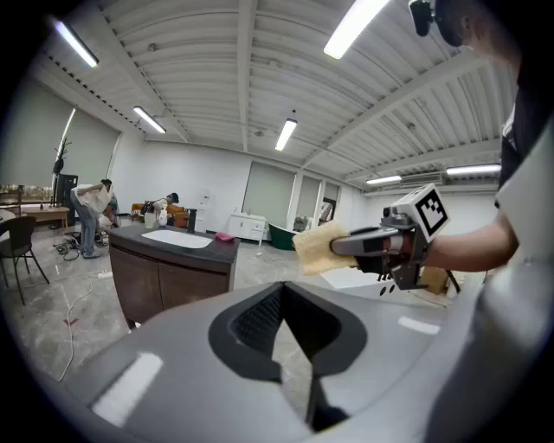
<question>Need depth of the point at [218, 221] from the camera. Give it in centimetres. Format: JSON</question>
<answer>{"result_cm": 388}</answer>
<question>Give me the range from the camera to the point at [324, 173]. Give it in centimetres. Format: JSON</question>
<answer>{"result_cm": 433}</answer>
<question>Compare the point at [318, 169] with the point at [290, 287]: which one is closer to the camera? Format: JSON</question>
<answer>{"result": "point at [290, 287]"}</answer>
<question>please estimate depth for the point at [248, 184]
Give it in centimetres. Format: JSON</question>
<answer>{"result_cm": 411}</answer>
